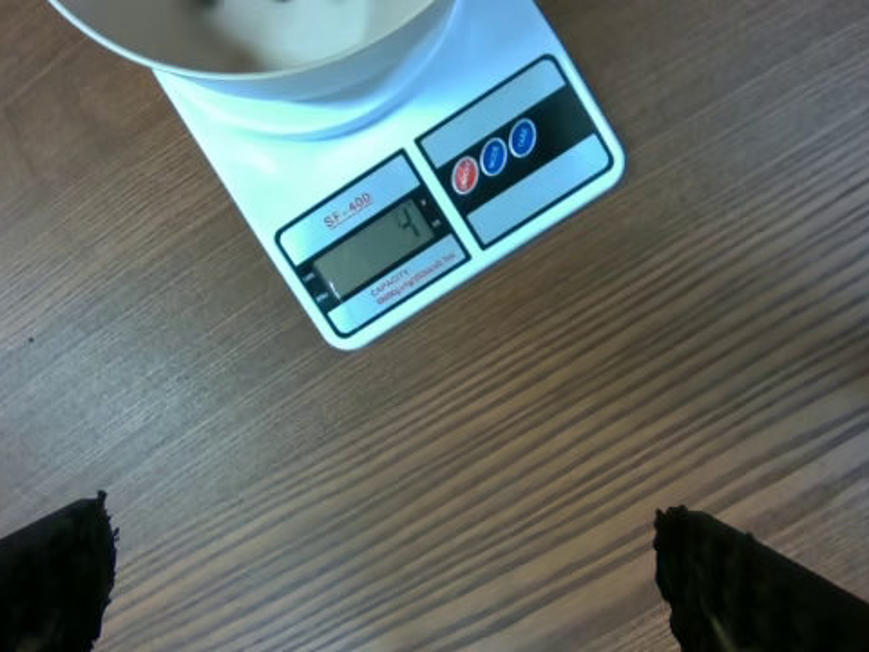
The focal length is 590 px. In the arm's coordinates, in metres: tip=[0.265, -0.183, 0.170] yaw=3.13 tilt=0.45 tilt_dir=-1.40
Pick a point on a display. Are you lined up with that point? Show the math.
Display: pixel (395, 234)
Going straight down, the gripper lands at: (431, 394)
Gap right in the picture ≈ -0.015 m
Gap up in the picture ≈ 0.072 m
Picture right, in the arm's axes = (cos(yaw), sin(yaw)) = (cos(3.13), sin(3.13)) = (-1.000, 0.012)
Picture up, in the arm's axes = (-sin(yaw), cos(yaw)) = (-0.012, -1.000)
Move = gap right × picture right + gap up × picture up = -0.015 × (-1.000, 0.012) + 0.072 × (-0.012, -1.000) = (0.014, -0.072) m
Target = tip + move = (0.265, -0.183) + (0.014, -0.072) = (0.279, -0.255) m
Distance to move = √(0.014² + (-0.072)²) = 0.073 m
Lined up (within 0.02 m)? 0.073 ≥ 0.02, so no
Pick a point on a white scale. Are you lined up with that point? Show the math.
White scale: pixel (401, 180)
Going straight down, the gripper lands at: (431, 394)
Gap right in the picture ≈ -0.013 m
Gap up in the picture ≈ 0.095 m
Picture right, in the arm's axes = (cos(yaw), sin(yaw)) = (cos(3.13), sin(3.13)) = (-1.000, 0.012)
Picture up, in the arm's axes = (-sin(yaw), cos(yaw)) = (-0.012, -1.000)
Move = gap right × picture right + gap up × picture up = -0.013 × (-1.000, 0.012) + 0.095 × (-0.012, -1.000) = (0.012, -0.095) m
Target = tip + move = (0.265, -0.183) + (0.012, -0.095) = (0.277, -0.278) m
Distance to move = √(0.012² + (-0.095)²) = 0.096 m
Lined up (within 0.02 m)? 0.096 ≥ 0.02, so no
